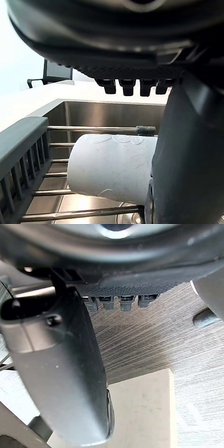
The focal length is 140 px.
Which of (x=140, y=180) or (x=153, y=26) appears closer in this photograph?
(x=153, y=26)

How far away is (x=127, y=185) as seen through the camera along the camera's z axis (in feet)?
0.396

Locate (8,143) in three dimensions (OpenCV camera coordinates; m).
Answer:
(-0.092, 0.028, 0.138)

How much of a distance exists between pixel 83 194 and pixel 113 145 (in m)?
0.053

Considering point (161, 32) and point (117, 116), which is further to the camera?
point (117, 116)

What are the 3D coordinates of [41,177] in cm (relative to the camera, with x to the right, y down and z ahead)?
(-7.7, 7.3, 16.3)

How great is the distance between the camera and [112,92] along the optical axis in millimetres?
122

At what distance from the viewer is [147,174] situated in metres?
0.118

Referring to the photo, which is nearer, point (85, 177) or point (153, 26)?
point (153, 26)

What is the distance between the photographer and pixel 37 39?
0.165ft

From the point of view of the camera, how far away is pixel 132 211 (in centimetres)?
11.9

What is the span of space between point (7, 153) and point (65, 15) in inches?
4.89

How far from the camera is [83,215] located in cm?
11.7

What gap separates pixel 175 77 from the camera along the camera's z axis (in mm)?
63

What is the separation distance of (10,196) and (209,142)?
15.8 centimetres

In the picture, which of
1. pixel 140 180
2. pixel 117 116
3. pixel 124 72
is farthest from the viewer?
pixel 117 116

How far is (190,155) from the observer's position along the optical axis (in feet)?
0.147

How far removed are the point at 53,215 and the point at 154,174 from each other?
106 mm

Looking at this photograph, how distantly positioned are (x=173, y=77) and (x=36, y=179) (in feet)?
0.551

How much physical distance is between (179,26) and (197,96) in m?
0.021

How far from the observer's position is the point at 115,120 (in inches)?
16.04

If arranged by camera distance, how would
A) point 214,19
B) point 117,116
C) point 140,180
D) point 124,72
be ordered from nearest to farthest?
point 214,19 → point 124,72 → point 140,180 → point 117,116

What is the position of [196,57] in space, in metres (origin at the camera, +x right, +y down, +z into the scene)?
(0.029, -0.018, 0.044)
